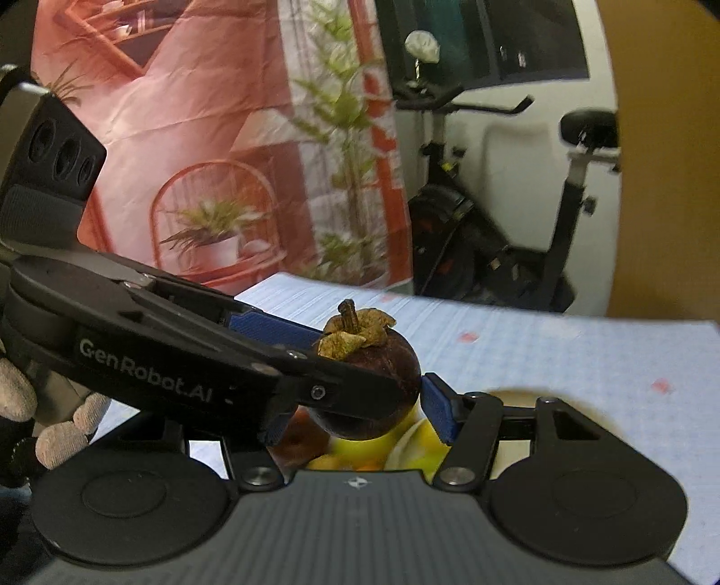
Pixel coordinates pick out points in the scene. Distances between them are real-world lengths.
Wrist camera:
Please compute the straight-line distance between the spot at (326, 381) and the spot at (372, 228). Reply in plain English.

~1168 millimeters

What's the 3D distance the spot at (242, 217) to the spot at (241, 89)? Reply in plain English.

410 millimeters

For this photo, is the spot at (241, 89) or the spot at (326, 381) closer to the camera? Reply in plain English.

The spot at (326, 381).

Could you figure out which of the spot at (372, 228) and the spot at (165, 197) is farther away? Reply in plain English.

The spot at (372, 228) is the farther one.

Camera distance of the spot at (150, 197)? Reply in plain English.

Somewhere near 816 millimeters.

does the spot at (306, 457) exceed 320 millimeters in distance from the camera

No

